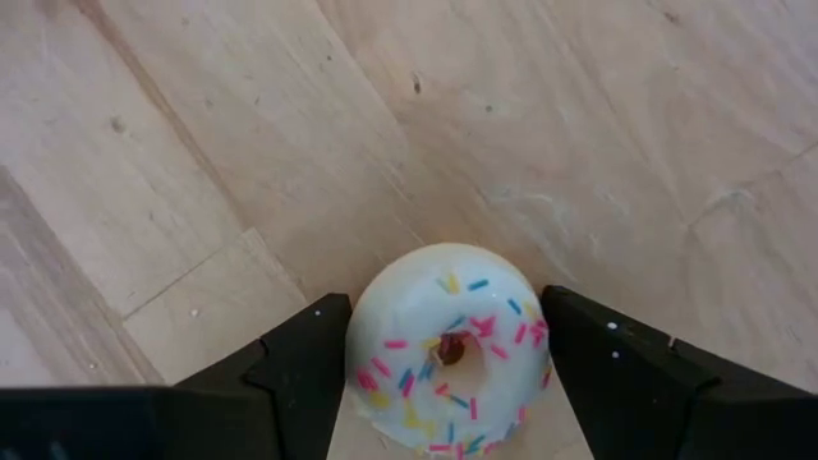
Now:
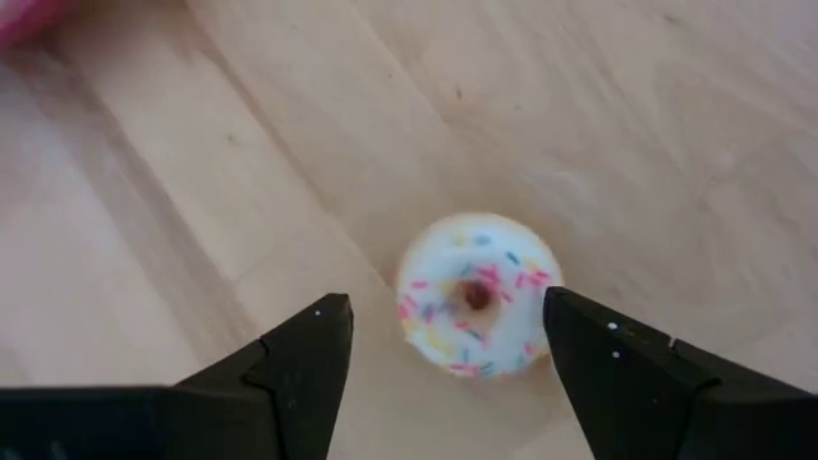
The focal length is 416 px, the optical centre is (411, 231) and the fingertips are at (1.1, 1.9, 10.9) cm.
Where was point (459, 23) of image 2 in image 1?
out of view
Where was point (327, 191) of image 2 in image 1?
[247, 200]
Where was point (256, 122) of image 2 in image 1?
[149, 101]
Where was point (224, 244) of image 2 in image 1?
[108, 264]
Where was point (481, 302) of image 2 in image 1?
[456, 352]
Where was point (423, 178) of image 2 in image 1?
[369, 190]
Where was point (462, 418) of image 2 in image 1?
out of view
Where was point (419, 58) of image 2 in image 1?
[369, 38]
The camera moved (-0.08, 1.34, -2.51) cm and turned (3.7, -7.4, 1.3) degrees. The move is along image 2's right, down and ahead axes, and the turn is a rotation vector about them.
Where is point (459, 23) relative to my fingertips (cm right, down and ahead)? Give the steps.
Match in image 1: out of view, so can't triangulate
Depth by eye ≈ 12.4 cm
Right of the camera = (x − centre x) × depth / focal length = (459 − 411) × 12.4 / 416 = 1.4 cm
Down from the camera = (y − centre y) × depth / focal length = (23 − 231) × 12.4 / 416 = -6.2 cm
Offset = (right, down, depth) − fingertips = (1.4, -6.2, 12.4) − (1.1, 1.9, 10.9) = (0.3, -8.1, 1.5) cm
Would the fingertips close on that exact spot? no
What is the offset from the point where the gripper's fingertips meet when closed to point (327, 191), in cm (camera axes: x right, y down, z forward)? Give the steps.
Match in image 1: (247, 200)
Lens distortion: small
Without the rotation = (247, 200) rotated by (-3.7, 7.4, -1.3) degrees = (306, 231)
Parallax in y = 231 − 191 = 40 px
Pixels from centre = 231 − 231 = 0 px
Depth = (focal length × move down − pixels from centre × move ahead) / parallax = (416 × 1.34 − 0 × (-2.51)) / 40 = (557.44 − 0) / 40 = 557.44 / 40 = 13.9 cm
Right of the camera = (x − centre x) × depth / focal length = (327 − 411) × 13.9 / 416 = -2.8 cm
Down from the camera = (y − centre y) × depth / focal length = (191 − 231) × 13.9 / 416 = -1.3 cm
Offset = (right, down, depth) − fingertips = (-2.8, -1.3, 13.9) − (1.1, 1.9, 10.9) = (-3.9, -3.2, 3.0) cm
Would the fingertips close on that exact spot? no
